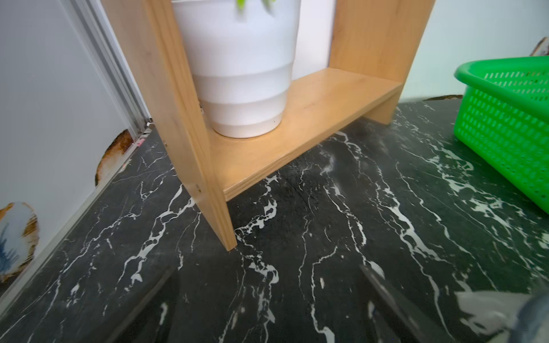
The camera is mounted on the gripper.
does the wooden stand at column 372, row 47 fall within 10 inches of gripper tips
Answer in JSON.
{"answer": false}
